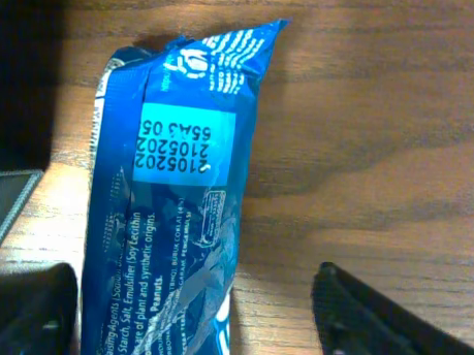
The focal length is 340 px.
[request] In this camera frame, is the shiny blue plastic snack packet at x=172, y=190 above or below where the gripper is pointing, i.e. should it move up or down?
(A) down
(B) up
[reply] (B)
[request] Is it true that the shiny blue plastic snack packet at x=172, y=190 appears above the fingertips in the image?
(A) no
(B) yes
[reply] (B)
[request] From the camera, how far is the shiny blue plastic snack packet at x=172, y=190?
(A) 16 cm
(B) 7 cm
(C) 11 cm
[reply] (B)
